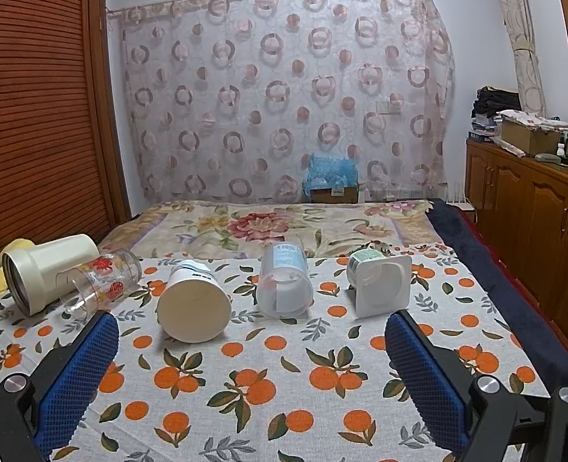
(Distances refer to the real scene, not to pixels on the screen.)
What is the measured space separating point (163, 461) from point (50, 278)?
288 millimetres

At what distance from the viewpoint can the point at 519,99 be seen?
1583mm

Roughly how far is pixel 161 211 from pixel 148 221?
0.460 feet

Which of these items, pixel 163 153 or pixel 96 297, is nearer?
pixel 96 297

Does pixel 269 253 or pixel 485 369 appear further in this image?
pixel 269 253

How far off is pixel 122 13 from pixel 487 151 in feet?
9.022

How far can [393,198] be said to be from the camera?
2.188 metres

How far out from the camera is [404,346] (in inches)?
3.75

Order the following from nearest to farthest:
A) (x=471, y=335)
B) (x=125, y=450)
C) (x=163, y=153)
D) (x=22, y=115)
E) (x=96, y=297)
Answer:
(x=125, y=450), (x=471, y=335), (x=96, y=297), (x=22, y=115), (x=163, y=153)

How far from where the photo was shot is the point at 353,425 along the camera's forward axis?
8.29 inches

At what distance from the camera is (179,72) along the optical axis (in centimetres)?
204.0

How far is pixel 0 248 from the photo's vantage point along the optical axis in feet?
2.426

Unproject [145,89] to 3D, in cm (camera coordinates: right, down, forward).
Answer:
(-99.6, -103.9, 208.9)

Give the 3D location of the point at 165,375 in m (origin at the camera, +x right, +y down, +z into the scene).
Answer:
(-0.105, 0.132, 0.264)

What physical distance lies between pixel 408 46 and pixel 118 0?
2175mm

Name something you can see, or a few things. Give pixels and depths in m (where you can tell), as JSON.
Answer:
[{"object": "wooden cabinet", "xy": [559, 230]}, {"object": "white paper cup", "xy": [192, 301], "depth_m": 0.298}, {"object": "square-rimmed yogurt cup", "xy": [379, 282], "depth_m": 0.328}, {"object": "clear plastic cup", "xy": [284, 282]}, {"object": "cream tumbler", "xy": [51, 271], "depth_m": 0.343}]

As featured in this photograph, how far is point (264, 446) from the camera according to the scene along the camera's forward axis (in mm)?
198

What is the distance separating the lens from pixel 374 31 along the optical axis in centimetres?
182.2
